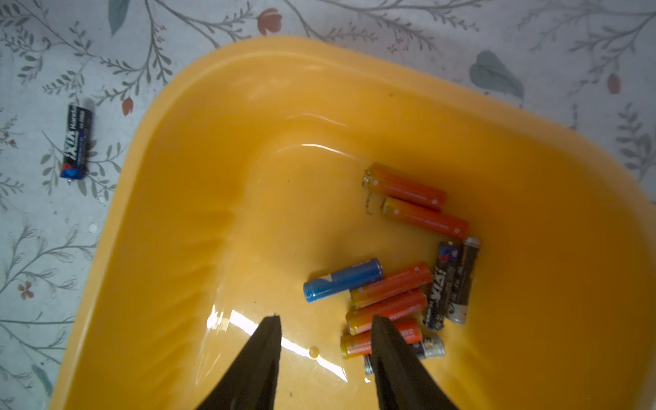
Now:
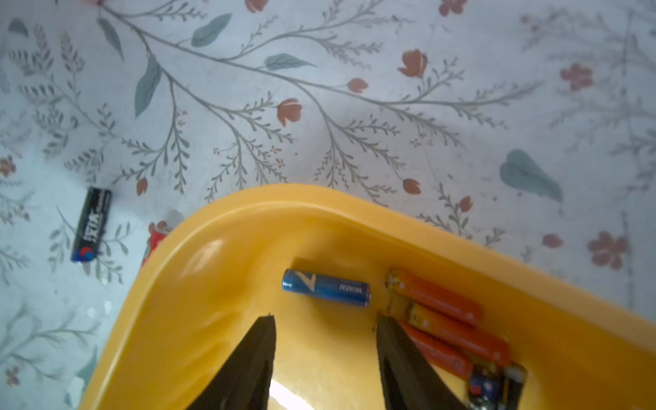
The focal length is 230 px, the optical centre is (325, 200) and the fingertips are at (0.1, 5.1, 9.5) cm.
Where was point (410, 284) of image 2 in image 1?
[382, 180]
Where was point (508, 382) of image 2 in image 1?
[467, 248]
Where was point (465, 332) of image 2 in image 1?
[430, 215]
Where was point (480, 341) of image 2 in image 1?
[443, 221]
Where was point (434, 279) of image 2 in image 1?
[405, 175]
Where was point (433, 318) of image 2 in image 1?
[402, 207]
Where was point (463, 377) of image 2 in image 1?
[431, 250]
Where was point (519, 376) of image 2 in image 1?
[476, 242]
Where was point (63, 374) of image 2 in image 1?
[74, 284]
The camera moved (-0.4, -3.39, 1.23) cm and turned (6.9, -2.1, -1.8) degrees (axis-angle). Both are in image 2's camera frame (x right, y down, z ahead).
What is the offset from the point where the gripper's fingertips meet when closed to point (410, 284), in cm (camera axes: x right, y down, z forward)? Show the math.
In image 1: (382, 180)
Lens distortion: small, but non-square pixels can throw off triangulation
Estimated depth ≈ 11.0 cm
Right of the camera ≈ 4.1 cm
Down from the camera ≈ 3.7 cm
Offset = (right, down, depth) - fingertips = (4.1, 3.7, 11.0) - (0.1, 5.1, 9.5) = (4.0, -1.4, 1.5) cm
Between the fingers? no
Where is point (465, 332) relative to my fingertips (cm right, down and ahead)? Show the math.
In image 1: (430, 215)
Lens distortion: small, but non-square pixels can throw off triangulation
Estimated depth ≈ 10.6 cm
Right of the camera ≈ 6.5 cm
Down from the camera ≈ 5.7 cm
Offset = (right, down, depth) - fingertips = (6.5, 5.7, 10.6) - (0.1, 5.1, 9.5) = (6.4, 0.6, 1.1) cm
Between the fingers? no
